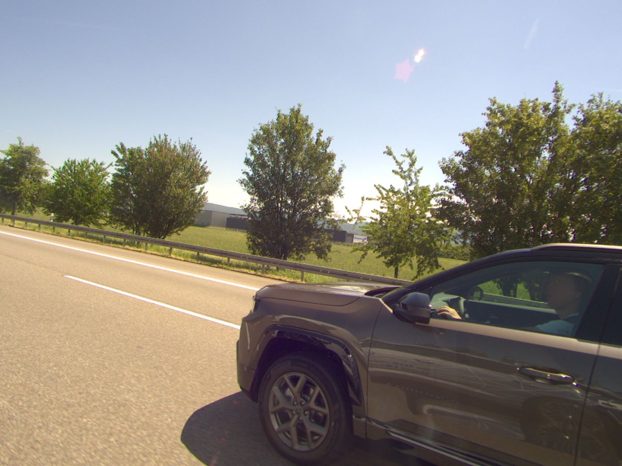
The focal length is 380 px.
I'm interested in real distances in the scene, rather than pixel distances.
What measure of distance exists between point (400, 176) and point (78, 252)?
13897mm

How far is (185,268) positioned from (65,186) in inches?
1028

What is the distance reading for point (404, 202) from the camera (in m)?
17.4

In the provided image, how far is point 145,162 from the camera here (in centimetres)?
2639

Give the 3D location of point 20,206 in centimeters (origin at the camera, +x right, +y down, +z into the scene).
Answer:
(-2840, -252, 3787)

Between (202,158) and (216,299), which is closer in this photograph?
(216,299)

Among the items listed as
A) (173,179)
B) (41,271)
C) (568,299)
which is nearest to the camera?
(568,299)

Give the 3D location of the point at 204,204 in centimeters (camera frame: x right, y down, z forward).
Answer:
(-729, -187, 2652)

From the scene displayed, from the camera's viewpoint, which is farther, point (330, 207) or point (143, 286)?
point (330, 207)

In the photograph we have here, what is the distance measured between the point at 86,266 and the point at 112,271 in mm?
949

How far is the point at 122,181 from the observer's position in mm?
28653

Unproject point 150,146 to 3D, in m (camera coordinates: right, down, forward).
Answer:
(-11.32, -5.86, 27.42)

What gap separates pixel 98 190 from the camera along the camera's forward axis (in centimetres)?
3426

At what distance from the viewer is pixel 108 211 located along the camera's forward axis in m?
34.0

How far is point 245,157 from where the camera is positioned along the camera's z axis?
21.2 metres

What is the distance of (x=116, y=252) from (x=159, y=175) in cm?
878

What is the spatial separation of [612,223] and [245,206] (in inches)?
627

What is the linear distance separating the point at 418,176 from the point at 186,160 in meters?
17.0

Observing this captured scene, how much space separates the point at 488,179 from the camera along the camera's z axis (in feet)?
51.9

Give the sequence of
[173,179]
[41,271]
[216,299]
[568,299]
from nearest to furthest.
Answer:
[568,299], [216,299], [41,271], [173,179]

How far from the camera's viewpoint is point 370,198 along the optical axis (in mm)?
18182

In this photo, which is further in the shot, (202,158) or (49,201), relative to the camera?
(49,201)

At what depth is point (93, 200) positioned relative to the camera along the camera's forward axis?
3427cm
